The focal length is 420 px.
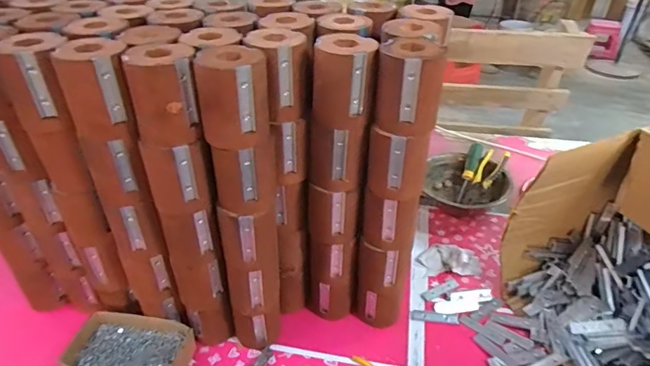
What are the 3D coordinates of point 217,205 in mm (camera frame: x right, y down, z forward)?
(-141, 30, 551)

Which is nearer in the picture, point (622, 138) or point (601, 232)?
point (622, 138)

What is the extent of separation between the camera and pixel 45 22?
1.822ft

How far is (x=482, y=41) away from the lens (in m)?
1.15

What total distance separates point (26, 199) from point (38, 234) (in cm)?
6.7

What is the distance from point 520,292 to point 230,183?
0.57 metres

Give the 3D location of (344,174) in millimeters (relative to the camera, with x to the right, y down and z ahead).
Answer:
(26, -11, 573)

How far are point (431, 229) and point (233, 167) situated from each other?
0.56 meters

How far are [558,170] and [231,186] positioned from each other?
1.508ft

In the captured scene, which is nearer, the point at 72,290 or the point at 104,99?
the point at 104,99

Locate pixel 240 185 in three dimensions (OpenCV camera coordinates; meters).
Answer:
(-0.106, 0.003, 0.523)

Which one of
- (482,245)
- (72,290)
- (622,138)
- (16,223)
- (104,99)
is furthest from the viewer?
(482,245)

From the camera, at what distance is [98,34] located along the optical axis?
53.1 cm

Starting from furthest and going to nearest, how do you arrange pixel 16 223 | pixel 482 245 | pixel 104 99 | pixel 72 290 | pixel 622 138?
1. pixel 482 245
2. pixel 72 290
3. pixel 16 223
4. pixel 622 138
5. pixel 104 99

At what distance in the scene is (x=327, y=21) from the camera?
0.59 metres

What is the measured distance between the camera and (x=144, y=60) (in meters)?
0.45

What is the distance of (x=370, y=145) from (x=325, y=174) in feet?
0.26

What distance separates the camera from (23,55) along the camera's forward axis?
46.8 centimetres

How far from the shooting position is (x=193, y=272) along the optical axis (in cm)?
62.8

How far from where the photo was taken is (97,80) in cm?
46.4

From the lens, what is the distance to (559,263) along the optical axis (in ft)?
2.47

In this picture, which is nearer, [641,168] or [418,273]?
[641,168]

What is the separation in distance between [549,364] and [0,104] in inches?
34.54
